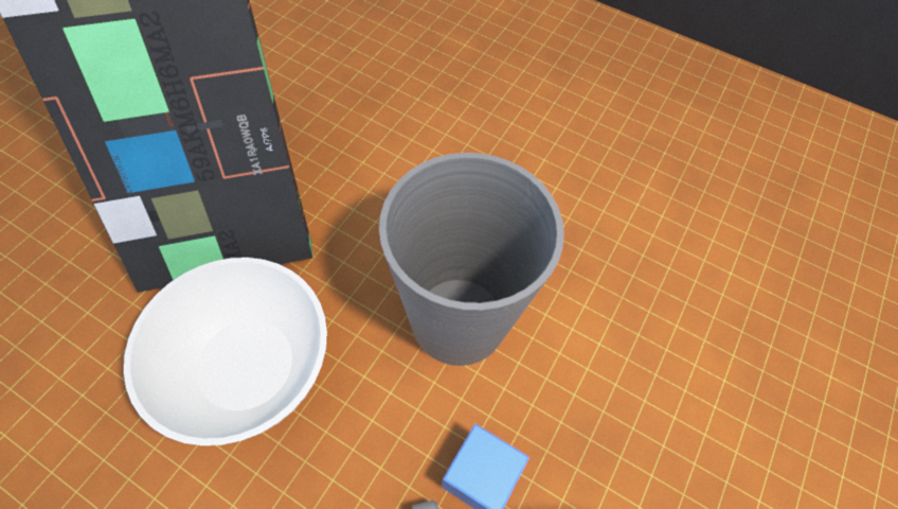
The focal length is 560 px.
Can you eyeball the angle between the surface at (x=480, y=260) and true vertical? 7 deg.
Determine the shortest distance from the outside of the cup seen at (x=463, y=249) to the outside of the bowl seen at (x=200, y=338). 4.2 centimetres.
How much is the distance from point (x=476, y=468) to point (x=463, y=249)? 11.7 centimetres.
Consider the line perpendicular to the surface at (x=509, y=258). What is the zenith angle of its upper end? 83 deg.
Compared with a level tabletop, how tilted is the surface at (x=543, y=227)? 84 deg.
